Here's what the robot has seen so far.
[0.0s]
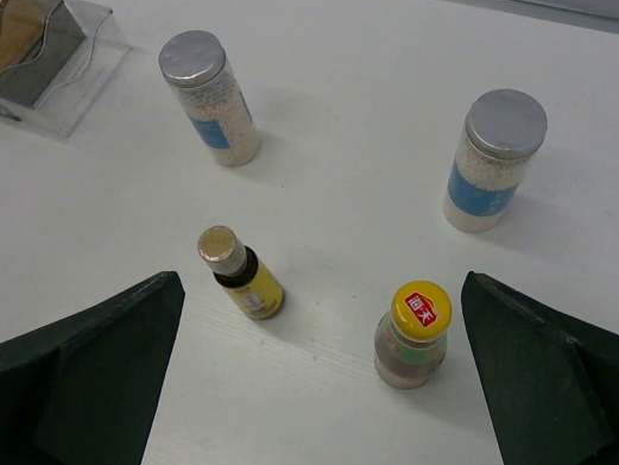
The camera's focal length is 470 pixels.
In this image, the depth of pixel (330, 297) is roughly 45.4 centimetres.
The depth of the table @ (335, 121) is 53.2 centimetres.
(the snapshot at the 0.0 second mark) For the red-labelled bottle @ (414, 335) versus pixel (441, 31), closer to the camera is the red-labelled bottle @ (414, 335).
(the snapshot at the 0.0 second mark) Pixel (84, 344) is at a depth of 9.2 centimetres.
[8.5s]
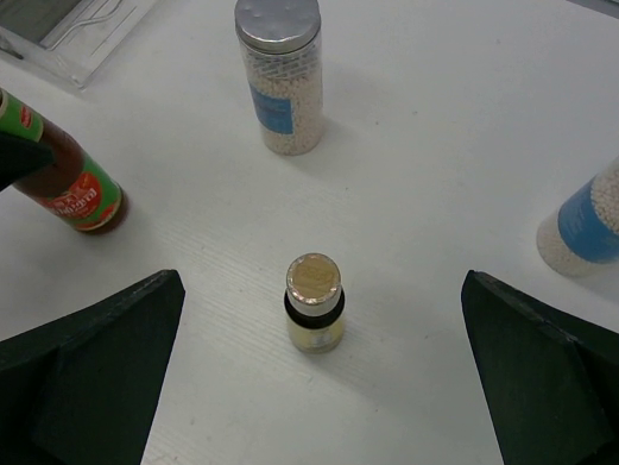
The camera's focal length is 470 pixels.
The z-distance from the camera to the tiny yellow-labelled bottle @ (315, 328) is 27.8 centimetres.
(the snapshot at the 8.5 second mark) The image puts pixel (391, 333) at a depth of 37.4 centimetres.
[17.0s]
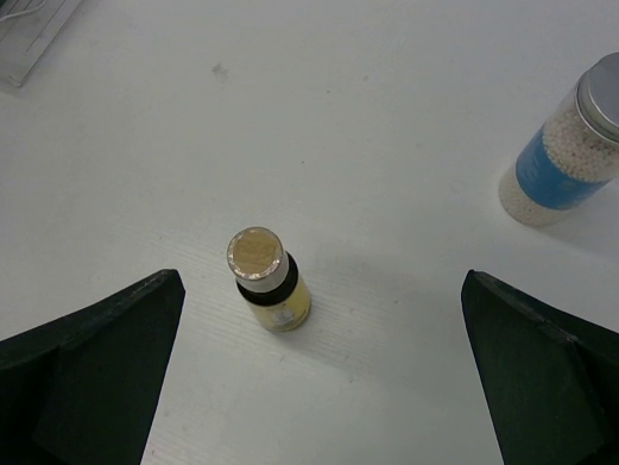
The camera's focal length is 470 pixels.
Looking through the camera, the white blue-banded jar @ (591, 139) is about 26.6 centimetres away.
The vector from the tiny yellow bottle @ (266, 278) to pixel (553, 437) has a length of 15.7 centimetres.
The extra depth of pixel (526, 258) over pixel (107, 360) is 27.1 centimetres.
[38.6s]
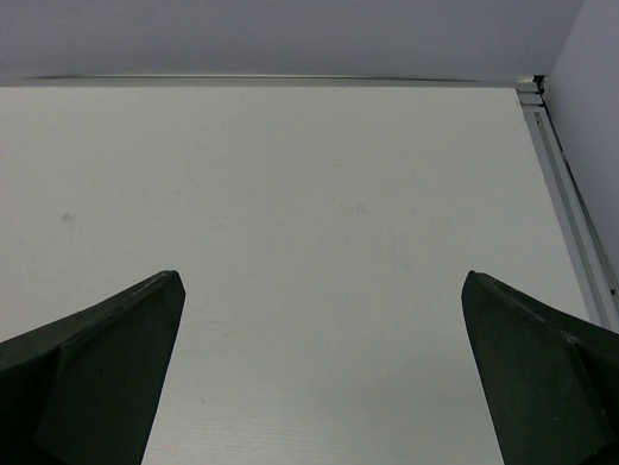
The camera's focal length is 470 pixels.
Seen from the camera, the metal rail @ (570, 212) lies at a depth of 59.8 centimetres.
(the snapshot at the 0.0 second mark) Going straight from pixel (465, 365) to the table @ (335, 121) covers 29.1 centimetres.
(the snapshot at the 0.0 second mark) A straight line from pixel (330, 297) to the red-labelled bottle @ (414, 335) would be 20.5 centimetres long.
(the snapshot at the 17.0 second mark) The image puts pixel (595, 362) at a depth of 7.5 centimetres.
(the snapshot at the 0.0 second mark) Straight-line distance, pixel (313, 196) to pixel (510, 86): 25.9 centimetres.
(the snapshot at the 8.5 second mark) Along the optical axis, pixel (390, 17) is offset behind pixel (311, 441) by 13.9 centimetres.
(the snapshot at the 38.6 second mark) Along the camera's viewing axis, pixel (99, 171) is 63.4 centimetres out.
